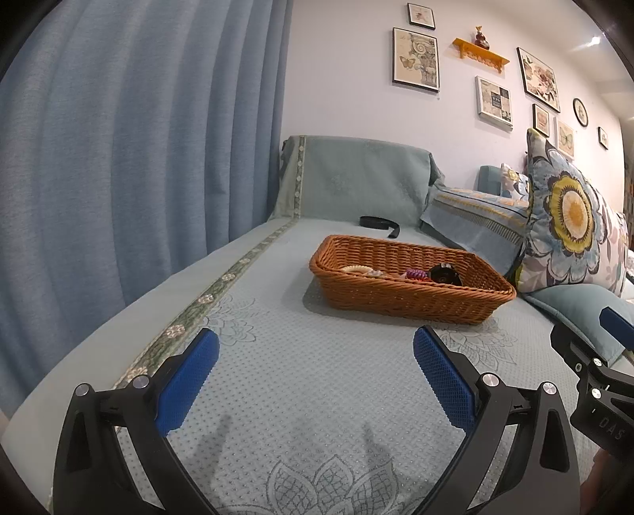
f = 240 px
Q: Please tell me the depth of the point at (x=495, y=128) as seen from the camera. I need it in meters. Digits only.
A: 1.12
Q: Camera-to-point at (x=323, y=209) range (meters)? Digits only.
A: 1.20
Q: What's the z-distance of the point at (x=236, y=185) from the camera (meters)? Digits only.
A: 0.83
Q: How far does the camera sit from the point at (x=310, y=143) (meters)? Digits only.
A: 1.19
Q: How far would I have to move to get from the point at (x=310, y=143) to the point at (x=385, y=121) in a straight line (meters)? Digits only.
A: 0.48
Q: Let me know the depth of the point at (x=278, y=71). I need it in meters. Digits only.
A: 1.08
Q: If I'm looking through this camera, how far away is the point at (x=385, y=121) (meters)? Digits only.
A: 1.22
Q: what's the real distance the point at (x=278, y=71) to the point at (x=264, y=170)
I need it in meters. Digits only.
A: 0.64
